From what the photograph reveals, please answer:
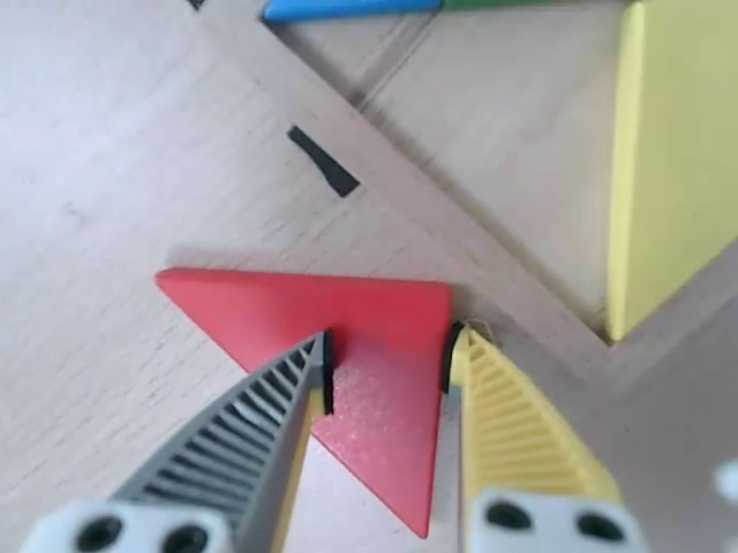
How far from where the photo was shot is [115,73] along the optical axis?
11.3 cm

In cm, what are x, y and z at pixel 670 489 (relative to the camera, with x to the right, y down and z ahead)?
(8.1, 5.7, 13.6)

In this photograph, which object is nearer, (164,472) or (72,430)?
(164,472)

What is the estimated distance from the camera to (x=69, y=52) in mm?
113

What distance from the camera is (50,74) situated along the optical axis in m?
0.114

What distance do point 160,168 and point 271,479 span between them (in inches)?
2.86

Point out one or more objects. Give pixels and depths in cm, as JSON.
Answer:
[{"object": "red triangle", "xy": [369, 311], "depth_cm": 12.4}]

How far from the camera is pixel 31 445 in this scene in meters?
0.144

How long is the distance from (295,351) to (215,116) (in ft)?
0.178

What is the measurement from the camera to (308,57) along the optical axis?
0.107 meters

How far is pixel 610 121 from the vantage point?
0.110 meters

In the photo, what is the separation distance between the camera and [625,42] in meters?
0.104

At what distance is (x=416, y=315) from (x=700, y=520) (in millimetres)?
96

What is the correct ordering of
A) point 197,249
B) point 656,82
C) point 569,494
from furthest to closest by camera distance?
point 197,249, point 656,82, point 569,494

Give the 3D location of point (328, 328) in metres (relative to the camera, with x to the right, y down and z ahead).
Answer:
(-0.007, 0.014, 0.125)

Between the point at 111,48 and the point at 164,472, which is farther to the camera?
the point at 111,48

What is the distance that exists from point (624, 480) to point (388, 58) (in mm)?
119

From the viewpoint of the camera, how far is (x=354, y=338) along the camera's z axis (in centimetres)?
12.6
